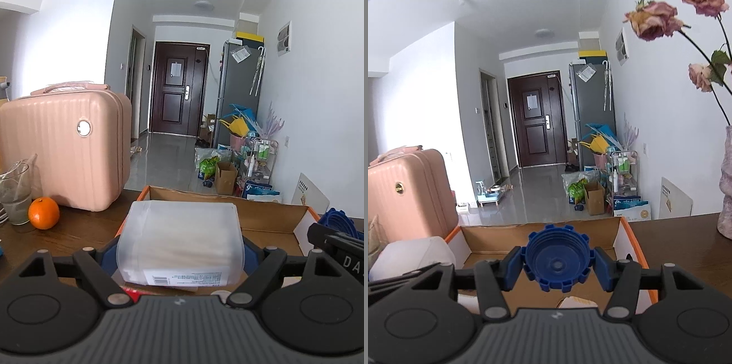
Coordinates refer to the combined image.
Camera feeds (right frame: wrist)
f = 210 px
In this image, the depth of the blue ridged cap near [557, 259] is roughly 0.14 m.
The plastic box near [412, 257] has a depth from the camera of 0.14 m.
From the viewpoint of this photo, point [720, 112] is 0.58 m away.
